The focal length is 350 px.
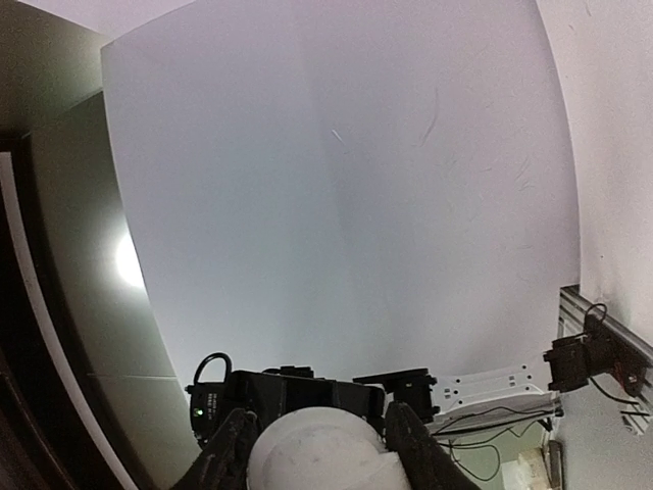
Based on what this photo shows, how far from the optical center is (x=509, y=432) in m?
0.731

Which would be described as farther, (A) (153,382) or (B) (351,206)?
(A) (153,382)

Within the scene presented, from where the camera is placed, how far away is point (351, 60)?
59.3cm

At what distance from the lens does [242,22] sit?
0.604 metres

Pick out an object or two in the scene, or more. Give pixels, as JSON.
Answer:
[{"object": "white pipe fitting", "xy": [316, 450]}]

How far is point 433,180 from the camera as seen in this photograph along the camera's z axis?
62.0cm

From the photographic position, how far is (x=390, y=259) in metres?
0.665

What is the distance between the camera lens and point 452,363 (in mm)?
698

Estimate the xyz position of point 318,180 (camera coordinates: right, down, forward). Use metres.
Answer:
(-0.001, -0.122, 0.654)

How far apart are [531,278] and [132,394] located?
5.117 ft

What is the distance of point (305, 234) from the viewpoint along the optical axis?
2.231 ft

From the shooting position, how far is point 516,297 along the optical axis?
0.641m

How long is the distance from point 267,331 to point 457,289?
0.406 metres

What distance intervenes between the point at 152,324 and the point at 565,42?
1.455 metres

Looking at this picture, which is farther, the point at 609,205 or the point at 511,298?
the point at 511,298

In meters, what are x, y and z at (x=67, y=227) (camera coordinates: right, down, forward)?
(-1.018, -0.073, 1.175)

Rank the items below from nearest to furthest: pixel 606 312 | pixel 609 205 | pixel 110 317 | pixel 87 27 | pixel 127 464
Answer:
pixel 609 205, pixel 606 312, pixel 87 27, pixel 110 317, pixel 127 464

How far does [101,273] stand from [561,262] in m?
1.469
